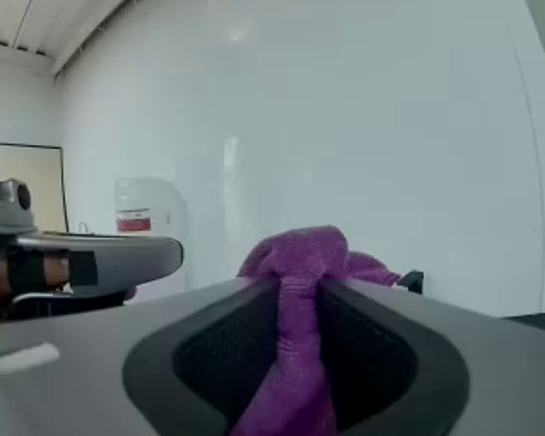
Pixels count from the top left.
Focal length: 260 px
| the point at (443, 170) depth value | 26.1 inches |
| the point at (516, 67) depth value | 18.2 inches |
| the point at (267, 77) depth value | 37.3 inches |
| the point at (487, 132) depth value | 22.2 inches |
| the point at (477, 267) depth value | 25.9 inches |
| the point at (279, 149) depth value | 38.3 inches |
